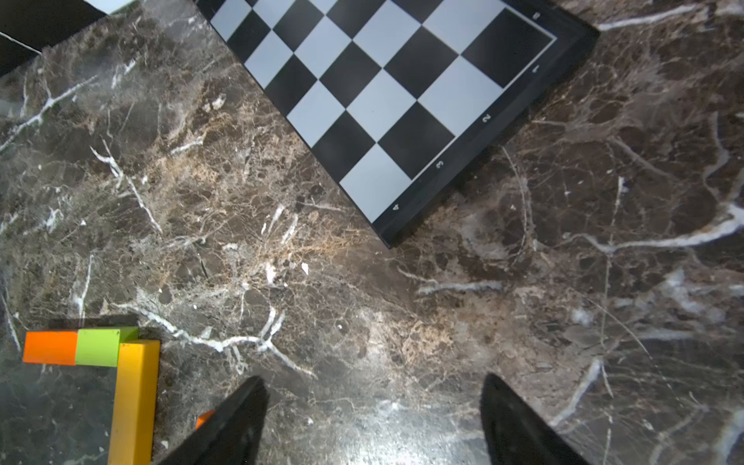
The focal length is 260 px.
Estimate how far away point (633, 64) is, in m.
0.145
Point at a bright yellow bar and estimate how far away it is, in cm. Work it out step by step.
Location: (130, 446)
Edge pixels: (114, 401), (155, 404)
Span in the image = sqrt((155 - 114)**2 + (404 - 401)**2) = 41 px
Physical span ~ 3.3 cm
Depth = focal length * physical span / span in the image = 260 * 3.3 / 41 = 20.9 cm
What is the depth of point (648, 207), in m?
0.135
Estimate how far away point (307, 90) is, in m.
0.177
